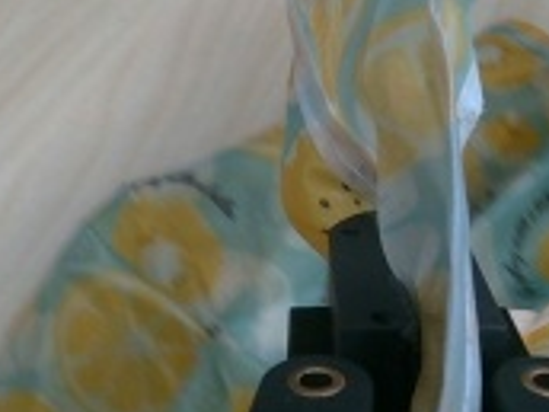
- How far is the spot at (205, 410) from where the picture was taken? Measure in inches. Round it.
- 9 in
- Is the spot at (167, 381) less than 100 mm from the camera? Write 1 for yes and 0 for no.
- 0
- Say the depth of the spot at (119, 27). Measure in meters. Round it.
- 0.33 m
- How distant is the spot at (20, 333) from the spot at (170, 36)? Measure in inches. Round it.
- 6 in
